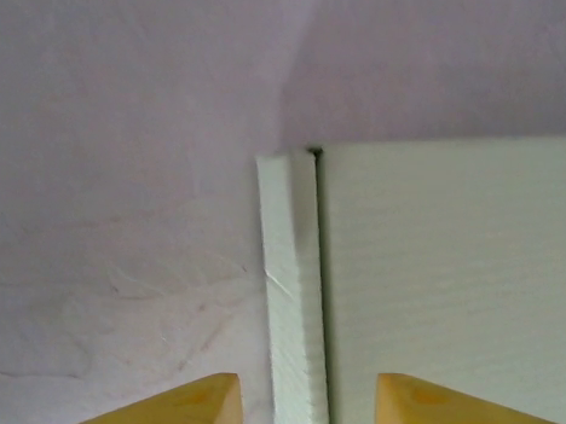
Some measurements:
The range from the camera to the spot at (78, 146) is 13.0 centimeters.
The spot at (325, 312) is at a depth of 10.5 centimeters.
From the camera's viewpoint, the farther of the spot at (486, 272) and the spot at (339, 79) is the spot at (339, 79).
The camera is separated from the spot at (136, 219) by 13.5 centimeters.
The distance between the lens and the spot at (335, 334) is 10.5 centimeters.
